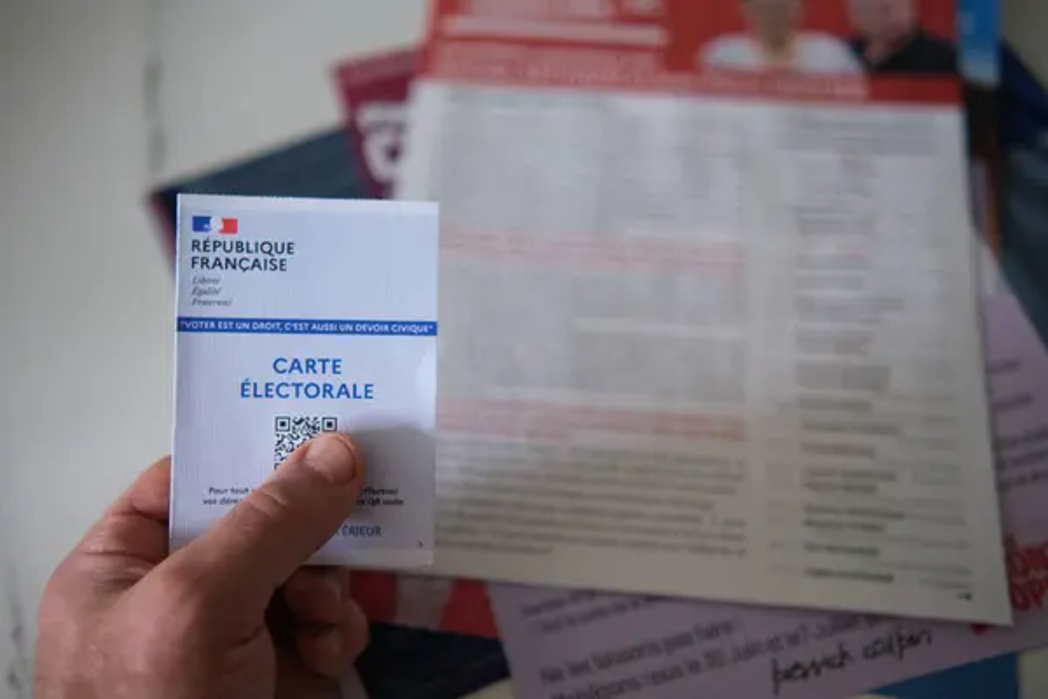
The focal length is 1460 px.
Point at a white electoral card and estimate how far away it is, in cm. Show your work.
Pixel: (308, 360)
Edges: (283, 200), (336, 560)
Span in the image = sqrt((336 - 283)^2 + (560 - 200)^2) = 364 px
True span: about 10.3 cm
Depth = focal length * true span / span in the image = 1460 * 10.3 / 364 = 41.3 cm
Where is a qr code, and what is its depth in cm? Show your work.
Pixel: (297, 434)
Edges: (273, 446), (337, 418)
Span in the image = sqrt((337 - 273)^2 + (446 - 418)^2) = 70 px
True span: about 2.0 cm
Depth = focal length * true span / span in the image = 1460 * 2.0 / 70 = 41.7 cm
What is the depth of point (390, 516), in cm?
42.1
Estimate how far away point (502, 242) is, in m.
0.53
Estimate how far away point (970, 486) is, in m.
0.50
